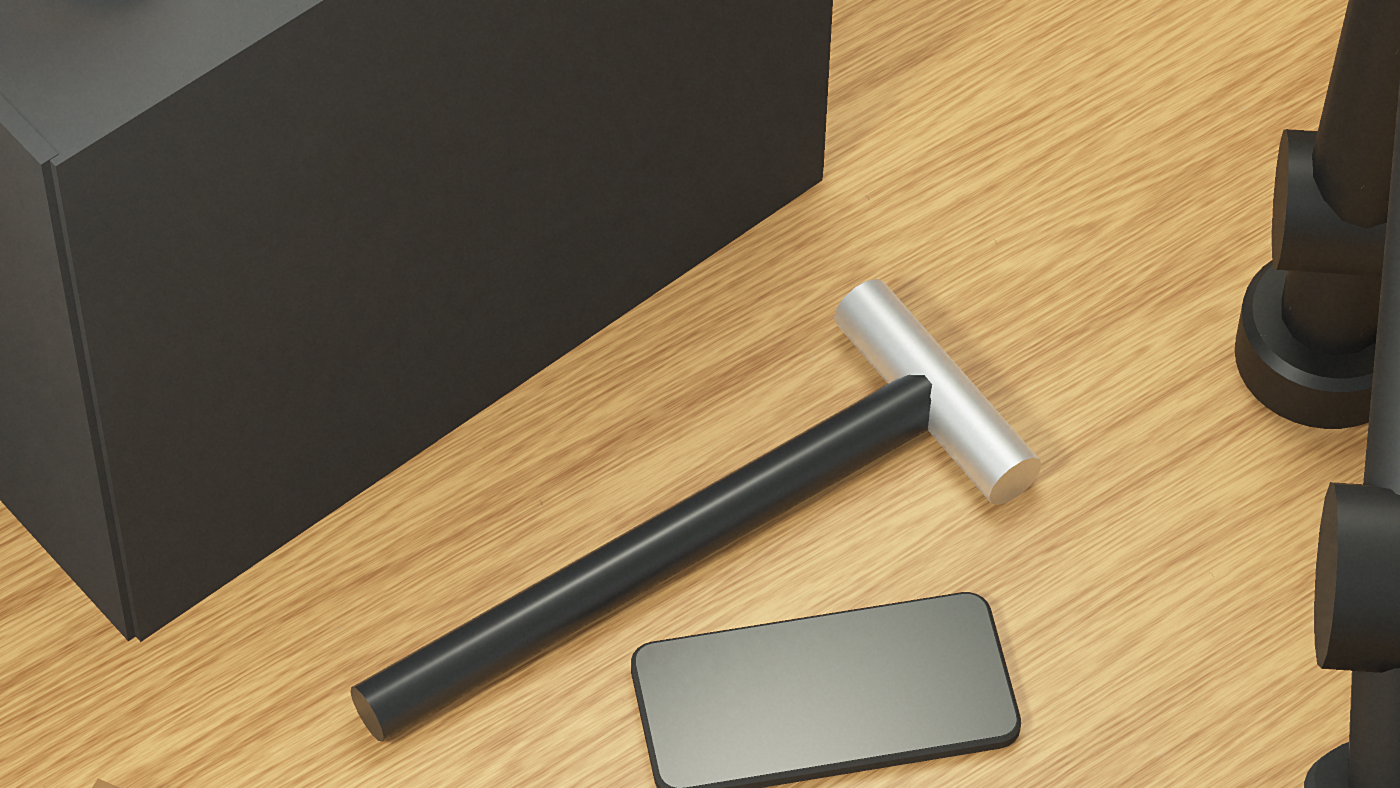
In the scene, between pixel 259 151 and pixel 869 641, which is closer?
pixel 259 151

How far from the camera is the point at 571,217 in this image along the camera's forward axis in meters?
1.772

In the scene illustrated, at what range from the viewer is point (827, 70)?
1838 mm

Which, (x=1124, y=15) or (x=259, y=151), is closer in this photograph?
(x=259, y=151)

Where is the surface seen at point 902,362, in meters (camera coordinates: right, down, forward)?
(0.084, -0.013, 1.816)

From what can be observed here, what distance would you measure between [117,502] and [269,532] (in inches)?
4.26

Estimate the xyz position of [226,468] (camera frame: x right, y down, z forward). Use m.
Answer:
(-0.187, 0.029, 1.717)

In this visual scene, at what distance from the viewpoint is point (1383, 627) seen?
131.7cm

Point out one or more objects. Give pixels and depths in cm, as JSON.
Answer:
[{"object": "hammer", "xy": [724, 511], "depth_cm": 177.2}]

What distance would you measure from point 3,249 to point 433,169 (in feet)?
0.574

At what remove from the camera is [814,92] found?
72.54 inches

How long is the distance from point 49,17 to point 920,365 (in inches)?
17.20

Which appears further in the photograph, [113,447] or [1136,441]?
[1136,441]

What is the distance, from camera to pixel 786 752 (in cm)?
172.6

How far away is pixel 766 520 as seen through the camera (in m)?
1.786

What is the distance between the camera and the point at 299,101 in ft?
5.189

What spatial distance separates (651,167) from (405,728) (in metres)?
0.253

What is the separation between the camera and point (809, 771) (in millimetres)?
1722
